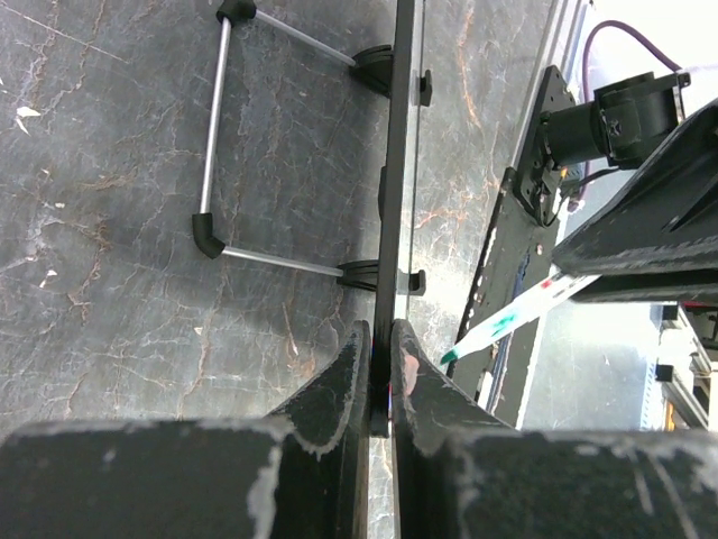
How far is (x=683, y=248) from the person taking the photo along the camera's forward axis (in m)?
0.148

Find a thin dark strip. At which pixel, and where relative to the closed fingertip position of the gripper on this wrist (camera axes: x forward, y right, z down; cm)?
(398, 168), offset (-0.5, 0.5, -4.9)

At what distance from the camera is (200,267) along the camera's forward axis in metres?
0.272

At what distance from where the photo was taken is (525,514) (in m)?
0.031

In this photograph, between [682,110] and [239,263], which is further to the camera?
[682,110]

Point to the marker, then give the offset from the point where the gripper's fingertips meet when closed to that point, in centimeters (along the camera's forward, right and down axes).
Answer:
[504, 323], offset (2.1, 4.5, 0.0)

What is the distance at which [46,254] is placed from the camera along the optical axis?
0.739 ft

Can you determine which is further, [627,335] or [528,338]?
[627,335]

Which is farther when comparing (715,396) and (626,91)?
(715,396)

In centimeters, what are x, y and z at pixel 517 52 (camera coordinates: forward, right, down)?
(53.2, 17.8, -24.3)

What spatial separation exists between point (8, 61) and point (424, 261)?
0.287m

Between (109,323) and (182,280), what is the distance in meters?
0.041

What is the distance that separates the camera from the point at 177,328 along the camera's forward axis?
262mm

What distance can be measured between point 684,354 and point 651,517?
93.0 cm

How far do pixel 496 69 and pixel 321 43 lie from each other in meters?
0.238

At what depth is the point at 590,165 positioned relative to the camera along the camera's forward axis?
0.607 meters

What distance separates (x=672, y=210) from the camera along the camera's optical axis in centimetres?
16.0

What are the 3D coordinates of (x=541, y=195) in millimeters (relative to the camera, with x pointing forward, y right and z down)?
(520, 200, -80)

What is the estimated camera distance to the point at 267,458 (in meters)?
0.040
